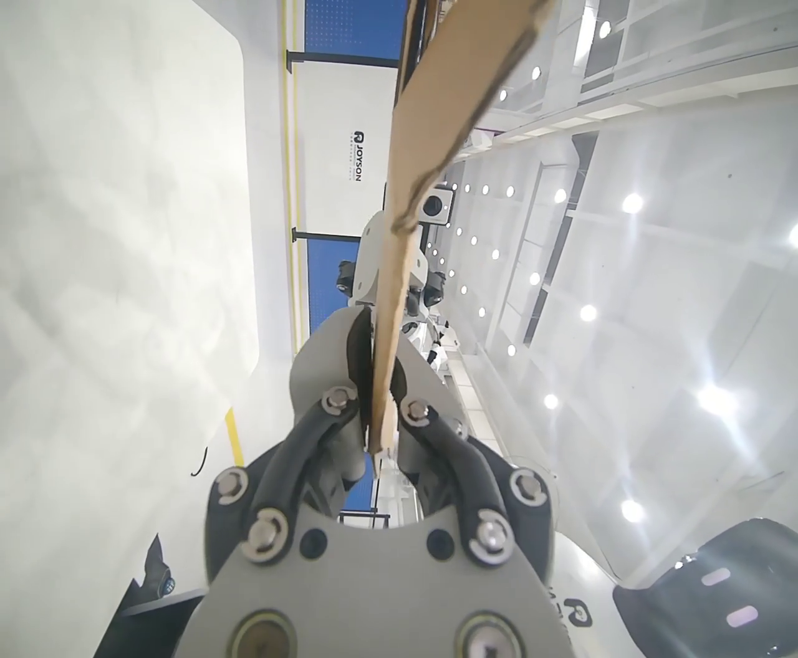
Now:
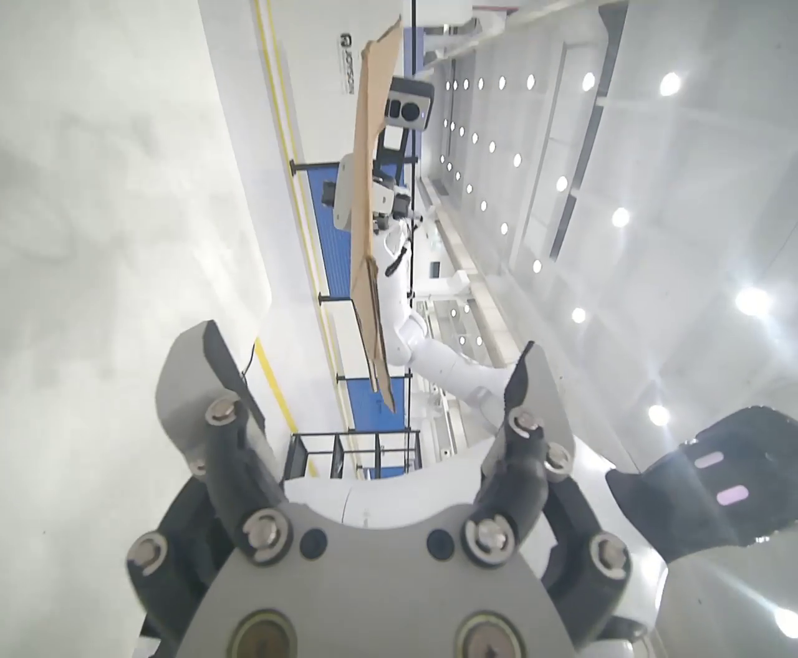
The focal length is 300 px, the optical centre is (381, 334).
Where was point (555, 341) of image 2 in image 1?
[528, 425]
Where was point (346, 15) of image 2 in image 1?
[362, 116]
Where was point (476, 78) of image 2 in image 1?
[464, 183]
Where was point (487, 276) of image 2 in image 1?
[465, 355]
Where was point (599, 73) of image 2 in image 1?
[570, 190]
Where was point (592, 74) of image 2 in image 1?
[564, 190]
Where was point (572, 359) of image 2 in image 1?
[545, 445]
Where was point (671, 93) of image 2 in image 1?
[634, 211]
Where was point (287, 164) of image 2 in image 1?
[288, 231]
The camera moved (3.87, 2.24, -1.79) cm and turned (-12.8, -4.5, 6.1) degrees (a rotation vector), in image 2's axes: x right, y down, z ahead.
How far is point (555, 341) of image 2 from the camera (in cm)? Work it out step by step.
Match in image 1: (528, 425)
Lens distortion: small
Corrected for the turn = (528, 425) rotated by (12.8, 4.5, -6.1) degrees = (558, 341)
Shift in x = 558 - 555 = 3 px, too small to triangulate
Estimated depth ≈ 509.3 cm
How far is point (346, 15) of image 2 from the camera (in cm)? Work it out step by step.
Match in image 1: (362, 116)
Lens distortion: too large to triangulate
Estimated depth ≈ 209.1 cm
